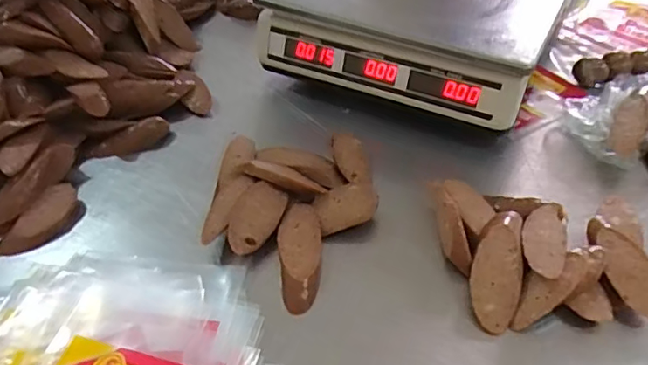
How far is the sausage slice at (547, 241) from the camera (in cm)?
45.7
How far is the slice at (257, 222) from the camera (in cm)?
48.9
